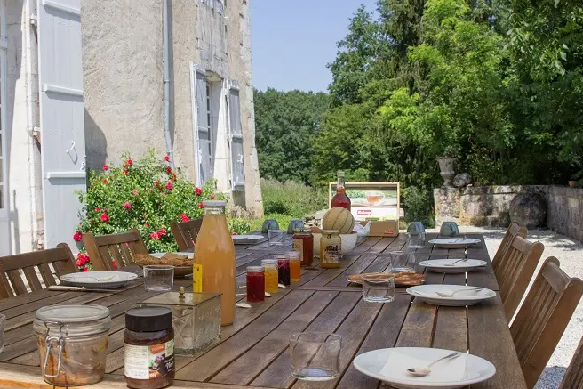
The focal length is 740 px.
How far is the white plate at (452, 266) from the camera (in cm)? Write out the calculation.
Opposite edges: (418, 265), (487, 265)
True size ≈ 26.5 cm
Apparent size = 487 - 418 = 69 px
Depth = focal length · true size / apparent size = 740 · 26.5 / 69 = 284.2 cm
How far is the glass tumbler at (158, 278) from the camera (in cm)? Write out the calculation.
Opposite edges: (143, 276), (174, 276)
True size ≈ 10.0 cm
Apparent size = 174 - 143 = 31 px
Depth = focal length · true size / apparent size = 740 · 10.0 / 31 = 238.7 cm
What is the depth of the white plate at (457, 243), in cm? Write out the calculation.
Opposite edges: (428, 242), (480, 242)
True size ≈ 26.6 cm
Apparent size = 480 - 428 = 52 px
Depth = focal length · true size / apparent size = 740 · 26.6 / 52 = 378.5 cm
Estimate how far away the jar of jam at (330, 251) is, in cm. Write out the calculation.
Opposite edges: (330, 230), (330, 268)
True size ≈ 15.4 cm
Apparent size = 268 - 230 = 38 px
Depth = focal length · true size / apparent size = 740 · 15.4 / 38 = 299.9 cm
